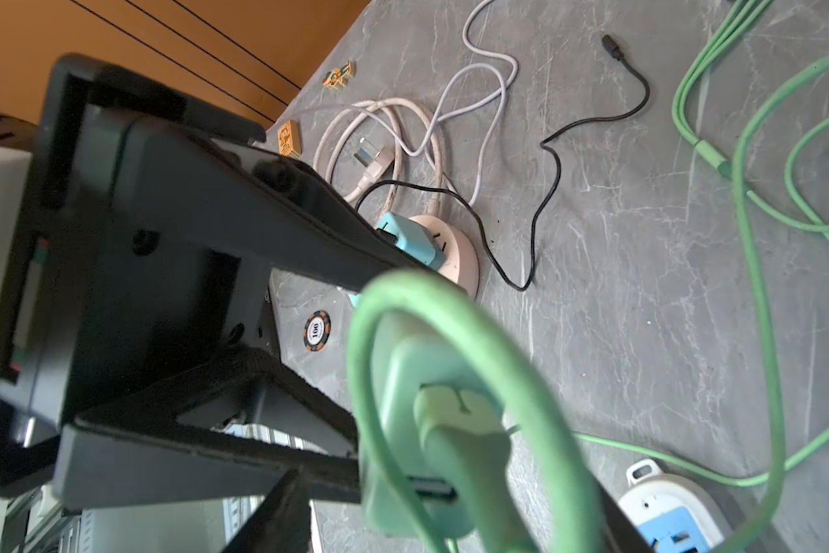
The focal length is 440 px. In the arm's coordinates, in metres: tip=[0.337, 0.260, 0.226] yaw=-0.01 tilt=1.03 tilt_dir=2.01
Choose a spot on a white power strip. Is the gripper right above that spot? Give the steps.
White power strip: pixel (675, 515)
Spot straight below the gripper: (439, 491)
Gap right in the picture ~ 0.011 m
Gap up in the picture ~ -0.020 m
Picture right, in the arm's axes = (cos(yaw), sin(yaw)) = (cos(-0.01), sin(-0.01)) = (1.000, -0.010)
Picture up, in the arm's axes = (-sin(yaw), cos(yaw)) = (0.010, 1.000)
Move = gap right * picture right + gap up * picture up = 0.011 * (1.000, -0.010) + (-0.020) * (0.010, 1.000) = (0.011, -0.020) m
New position = tip + move = (0.337, 0.260) + (0.011, -0.020) = (0.348, 0.240) m
Distance to move = sqrt(0.011**2 + (-0.020)**2) = 0.023 m
Lined up (within 0.02 m)? 0.023 >= 0.02, so no
